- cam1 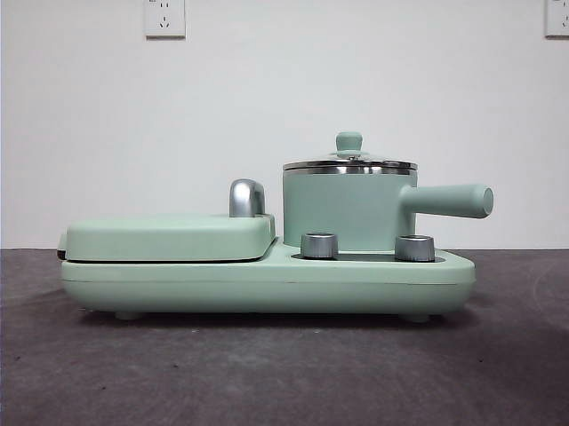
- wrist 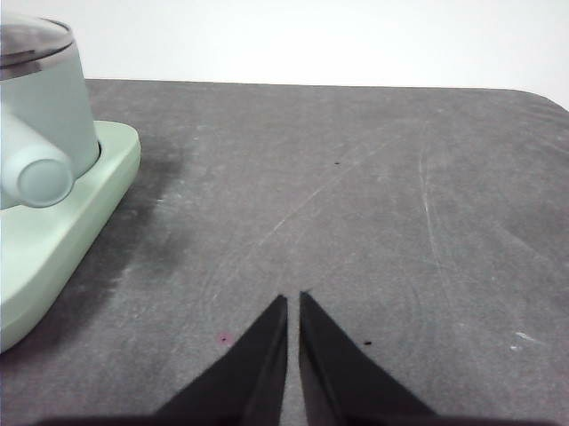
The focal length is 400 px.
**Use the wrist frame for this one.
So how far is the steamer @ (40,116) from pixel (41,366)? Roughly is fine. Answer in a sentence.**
A straight line from the steamer @ (40,116) to pixel (41,366) would be 15 cm long.

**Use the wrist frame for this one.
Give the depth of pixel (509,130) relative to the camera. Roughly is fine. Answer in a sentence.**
The distance from the camera to pixel (509,130) is 55 cm.

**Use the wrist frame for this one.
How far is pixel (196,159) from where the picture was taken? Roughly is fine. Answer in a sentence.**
Pixel (196,159) lies at roughly 44 cm from the camera.

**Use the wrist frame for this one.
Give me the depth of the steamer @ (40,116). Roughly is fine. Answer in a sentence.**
The range from the camera to the steamer @ (40,116) is 25 cm.

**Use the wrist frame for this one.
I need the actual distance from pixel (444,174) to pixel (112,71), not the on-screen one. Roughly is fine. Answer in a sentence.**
The real-world distance between pixel (444,174) and pixel (112,71) is approximately 55 cm.

